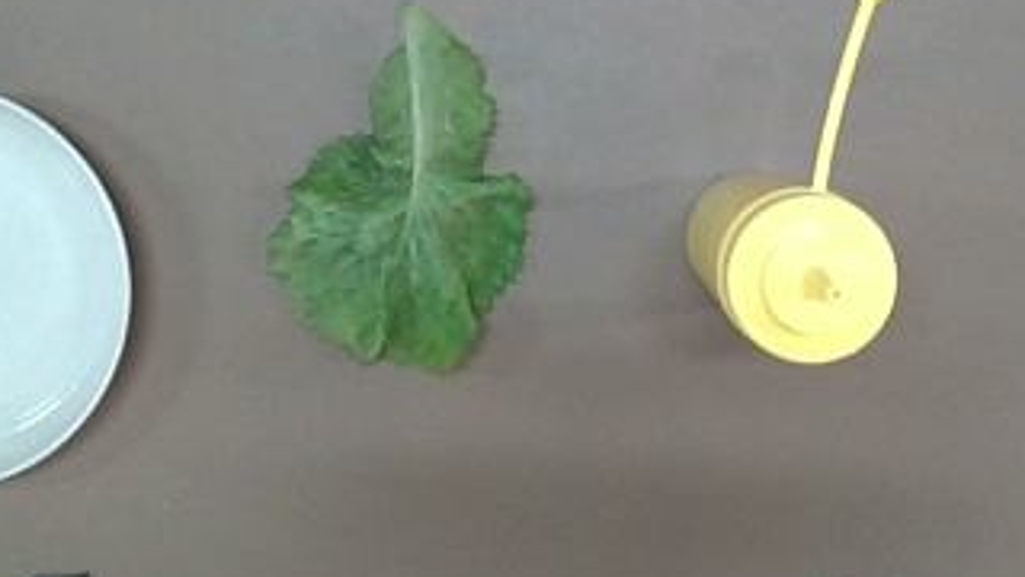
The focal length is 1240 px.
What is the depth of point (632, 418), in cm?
61.4
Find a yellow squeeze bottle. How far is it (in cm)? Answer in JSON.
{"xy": [799, 270], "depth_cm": 43.8}
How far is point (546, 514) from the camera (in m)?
0.617
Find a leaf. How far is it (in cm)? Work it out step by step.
Location: (395, 248)
Endpoints: (334, 340), (489, 97)
Apparent span = √((489 - 334)² + (340 - 97)²) = 288 px
Physical span ≈ 14.1 cm
Distance from the camera = focal length · physical span / apparent span = 1240 · 14.1 / 288 = 60.7 cm
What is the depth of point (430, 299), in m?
0.595
